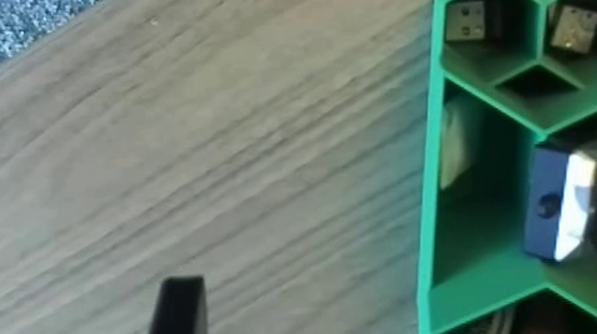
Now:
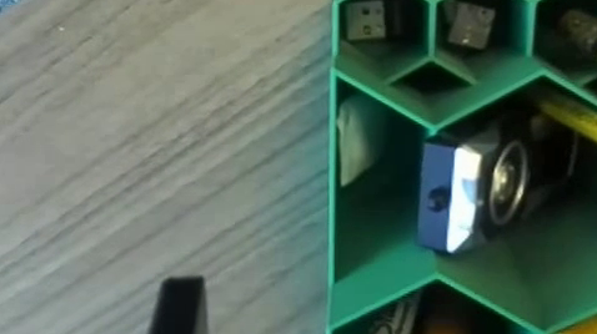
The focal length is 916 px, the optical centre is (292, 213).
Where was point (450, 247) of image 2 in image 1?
[558, 255]
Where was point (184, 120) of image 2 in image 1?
[273, 117]
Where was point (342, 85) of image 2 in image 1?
[449, 86]
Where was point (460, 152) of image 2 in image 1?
[574, 159]
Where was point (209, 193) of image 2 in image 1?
[295, 192]
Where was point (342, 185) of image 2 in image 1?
[442, 187]
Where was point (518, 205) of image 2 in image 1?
out of view
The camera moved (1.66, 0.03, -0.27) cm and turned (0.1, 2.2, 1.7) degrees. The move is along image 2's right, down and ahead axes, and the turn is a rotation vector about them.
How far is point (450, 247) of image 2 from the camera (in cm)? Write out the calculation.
In image 1: (558, 255)
Lens distortion: small
Corrected for the turn = (558, 255) rotated by (-0.1, -2.2, -1.7) degrees = (521, 249)
Parallax in x = 521 - 450 = 71 px
Pixels from centre = 521 - 292 = 229 px
Depth = (focal length × move right - pixels from centre × move ahead) / parallax = (916 × 1.66 - 229 × (-0.27)) / 71 = (1520.56 - (-61.83)) / 71 = 1582.39 / 71 = 22.3 cm
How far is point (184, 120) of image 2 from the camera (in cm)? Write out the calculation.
In image 1: (273, 117)
Lens distortion: small
Corrected for the turn = (273, 117) rotated by (-0.1, -2.2, -1.7) degrees = (235, 120)
Parallax in x = 235 - 184 = 51 px
Pixels from centre = 235 - 292 = -57 px
Depth = (focal length × move right - pixels from centre × move ahead) / parallax = (916 × 1.66 - (-57) × (-0.27)) / 51 = (1520.56 - 15.39) / 51 = 1505.17 / 51 = 29.5 cm
